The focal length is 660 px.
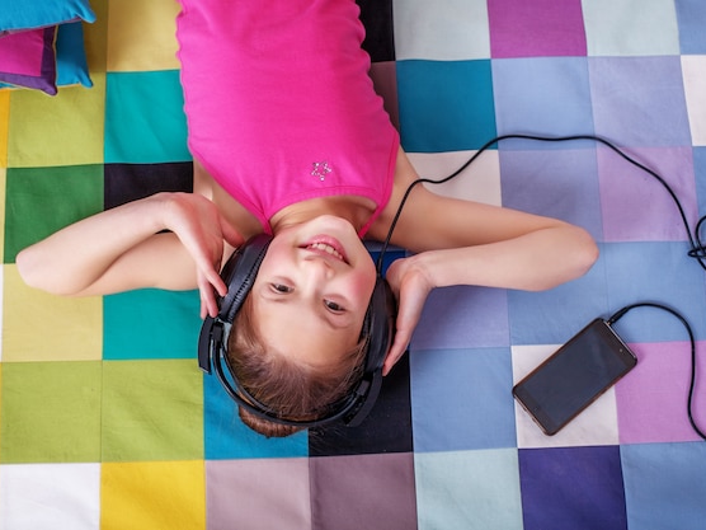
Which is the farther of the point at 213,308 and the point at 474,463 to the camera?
the point at 474,463

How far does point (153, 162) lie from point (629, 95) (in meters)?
0.90

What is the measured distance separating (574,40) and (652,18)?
16 cm

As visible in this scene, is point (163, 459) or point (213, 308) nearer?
point (213, 308)

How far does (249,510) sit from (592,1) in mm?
1129

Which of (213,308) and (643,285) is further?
(643,285)

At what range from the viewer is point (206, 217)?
1.01 m

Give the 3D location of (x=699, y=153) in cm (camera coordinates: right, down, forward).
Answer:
(65, -21, 124)

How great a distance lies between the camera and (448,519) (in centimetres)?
114

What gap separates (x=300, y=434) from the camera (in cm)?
113

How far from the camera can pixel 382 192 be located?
3.55 ft

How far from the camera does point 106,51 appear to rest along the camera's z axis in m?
1.23

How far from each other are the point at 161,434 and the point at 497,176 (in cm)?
75

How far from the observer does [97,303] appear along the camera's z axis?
116cm

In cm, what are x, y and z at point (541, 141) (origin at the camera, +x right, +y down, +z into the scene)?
(35, -23, 123)

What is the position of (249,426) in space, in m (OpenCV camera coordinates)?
(-0.17, 0.27, 1.10)

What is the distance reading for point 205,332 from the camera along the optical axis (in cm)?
95

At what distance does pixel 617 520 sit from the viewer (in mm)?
1145

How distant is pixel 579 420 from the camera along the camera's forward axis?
3.80 ft

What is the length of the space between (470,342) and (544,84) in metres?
0.51

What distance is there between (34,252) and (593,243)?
0.92m
